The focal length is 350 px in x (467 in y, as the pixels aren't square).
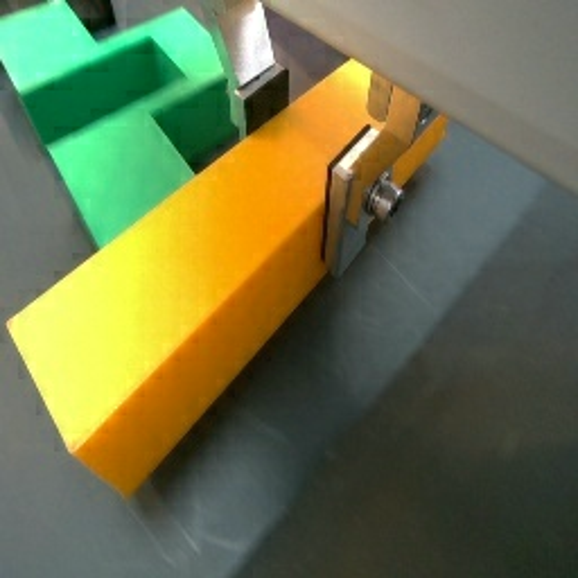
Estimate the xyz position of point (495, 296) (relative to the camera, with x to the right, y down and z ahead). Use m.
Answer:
(0.084, 0.002, 0.138)

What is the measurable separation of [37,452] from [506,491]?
0.151 m

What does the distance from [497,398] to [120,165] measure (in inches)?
6.17

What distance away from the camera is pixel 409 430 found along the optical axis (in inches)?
4.36

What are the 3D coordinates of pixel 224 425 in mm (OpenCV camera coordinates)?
(-22, 40, 136)

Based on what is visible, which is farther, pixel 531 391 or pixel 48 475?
pixel 48 475

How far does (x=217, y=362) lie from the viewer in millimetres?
111

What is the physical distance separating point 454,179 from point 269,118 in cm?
12.3

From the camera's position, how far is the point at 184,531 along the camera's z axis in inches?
4.70

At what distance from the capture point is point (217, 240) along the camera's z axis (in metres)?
0.108

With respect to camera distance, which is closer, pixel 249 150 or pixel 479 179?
pixel 249 150

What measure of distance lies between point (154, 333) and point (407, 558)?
7.5 cm

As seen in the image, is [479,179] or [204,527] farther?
[479,179]

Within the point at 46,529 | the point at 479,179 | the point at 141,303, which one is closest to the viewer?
the point at 141,303

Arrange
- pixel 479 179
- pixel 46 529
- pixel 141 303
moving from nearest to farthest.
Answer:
pixel 141 303 < pixel 46 529 < pixel 479 179

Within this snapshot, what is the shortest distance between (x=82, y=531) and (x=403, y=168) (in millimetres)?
170

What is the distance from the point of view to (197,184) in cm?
11.9

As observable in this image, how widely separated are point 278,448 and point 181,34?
18.0 cm

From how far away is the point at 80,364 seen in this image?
0.290 feet

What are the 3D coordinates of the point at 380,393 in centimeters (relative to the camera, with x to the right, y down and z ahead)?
(4.0, 3.2, 14.4)

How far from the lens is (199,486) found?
4.96 inches

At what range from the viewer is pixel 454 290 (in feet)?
0.552

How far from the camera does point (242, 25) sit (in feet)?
0.391
